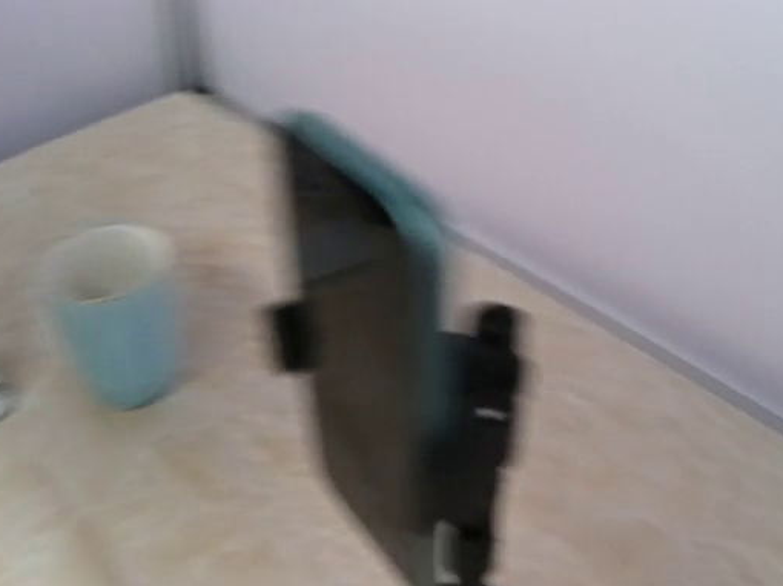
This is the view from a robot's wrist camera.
In the camera image, which way does the gripper travel when it goes straight from the phone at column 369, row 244 over to the teal cup: right or left?

left

In a horizontally flipped copy of this photo, which side would the phone be on compared with the teal cup, left or right?

left

In a depth map from this camera where larger values mean farther, would the phone have a larger value than the teal cup?

no

